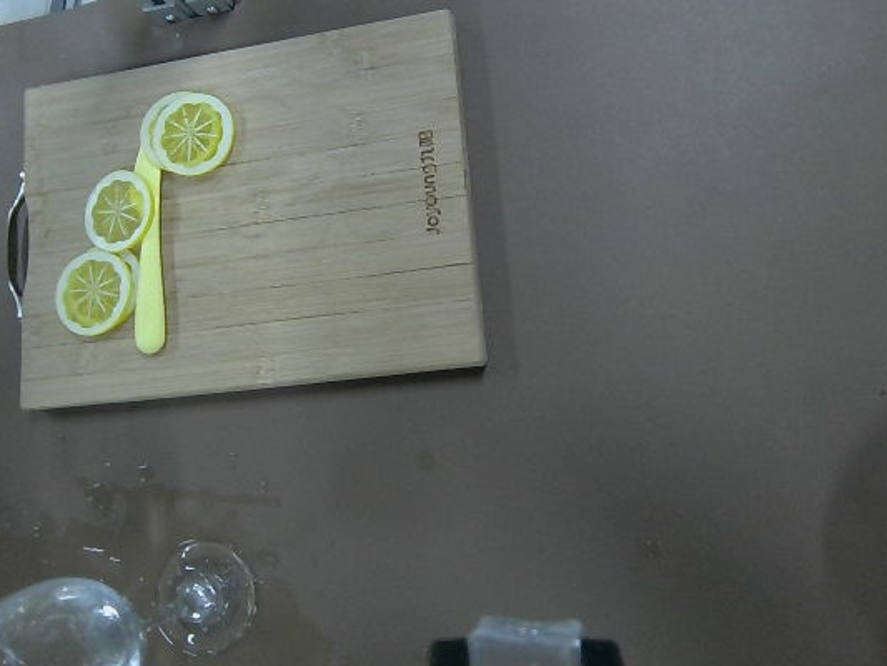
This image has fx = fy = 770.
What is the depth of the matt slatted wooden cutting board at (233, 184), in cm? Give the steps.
True size ≈ 23.7 cm
Endpoints: (220, 54), (255, 387)
Size in the image = √((255 - 220)² + (387 - 54)²) = 335 px
Depth = focal length · true size / size in the image = 770 · 23.7 / 335 = 54.5 cm
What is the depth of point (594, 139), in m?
0.499
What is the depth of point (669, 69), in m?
0.497
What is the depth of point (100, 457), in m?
0.535
